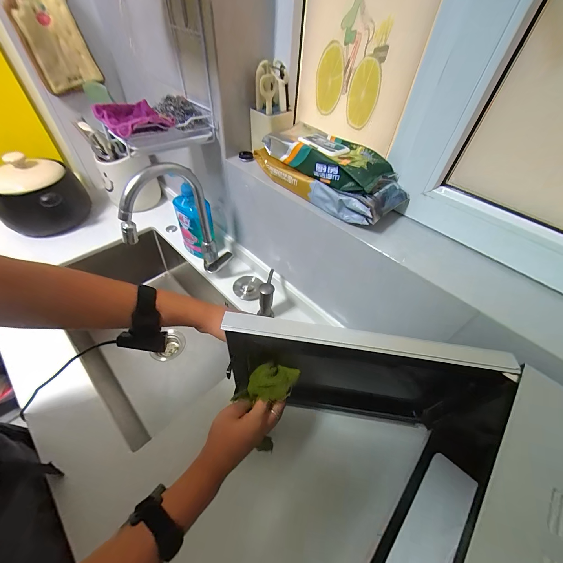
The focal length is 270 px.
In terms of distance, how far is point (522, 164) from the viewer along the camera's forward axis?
387 mm

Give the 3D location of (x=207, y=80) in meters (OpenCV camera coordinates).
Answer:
(-0.149, -0.406, 0.536)

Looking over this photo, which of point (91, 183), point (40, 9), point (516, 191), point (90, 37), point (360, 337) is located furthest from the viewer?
point (91, 183)

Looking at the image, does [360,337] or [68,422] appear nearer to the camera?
[360,337]

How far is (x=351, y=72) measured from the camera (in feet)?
1.609

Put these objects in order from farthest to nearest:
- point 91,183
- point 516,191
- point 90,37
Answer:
1. point 91,183
2. point 90,37
3. point 516,191

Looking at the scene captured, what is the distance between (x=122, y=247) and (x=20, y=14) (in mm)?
613

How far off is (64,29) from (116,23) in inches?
4.88

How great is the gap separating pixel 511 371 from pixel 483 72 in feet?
1.543

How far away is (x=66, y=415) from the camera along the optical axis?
21.43 inches

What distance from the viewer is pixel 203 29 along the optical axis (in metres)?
0.474

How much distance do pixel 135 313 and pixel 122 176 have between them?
0.680 metres

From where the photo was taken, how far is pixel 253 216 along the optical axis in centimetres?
72.4

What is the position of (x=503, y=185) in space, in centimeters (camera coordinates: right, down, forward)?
(34.6, -14.9, 41.5)

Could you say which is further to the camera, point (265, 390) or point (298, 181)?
point (298, 181)

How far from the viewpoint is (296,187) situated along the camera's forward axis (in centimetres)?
53.5

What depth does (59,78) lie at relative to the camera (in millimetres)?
720

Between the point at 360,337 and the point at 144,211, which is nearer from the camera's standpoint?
the point at 360,337

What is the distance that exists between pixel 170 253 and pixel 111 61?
1.957ft

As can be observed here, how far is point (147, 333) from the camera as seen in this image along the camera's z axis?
415 mm

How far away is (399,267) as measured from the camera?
0.453 metres

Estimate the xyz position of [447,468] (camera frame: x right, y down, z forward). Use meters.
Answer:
(0.282, 0.318, 0.452)

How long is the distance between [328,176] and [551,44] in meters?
0.297
